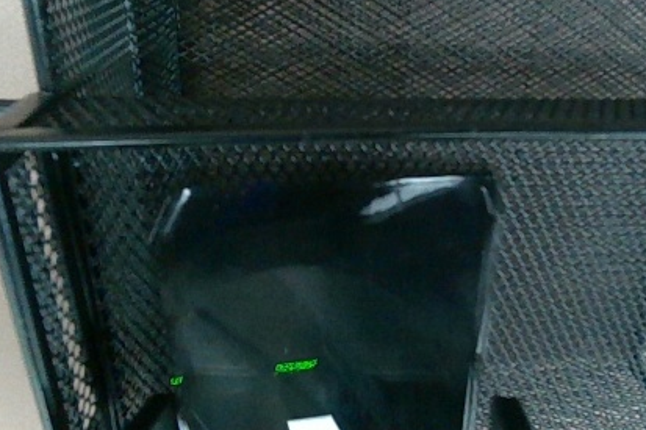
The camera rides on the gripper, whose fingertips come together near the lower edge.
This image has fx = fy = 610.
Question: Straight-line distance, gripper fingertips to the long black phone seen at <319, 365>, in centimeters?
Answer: 2.1 cm

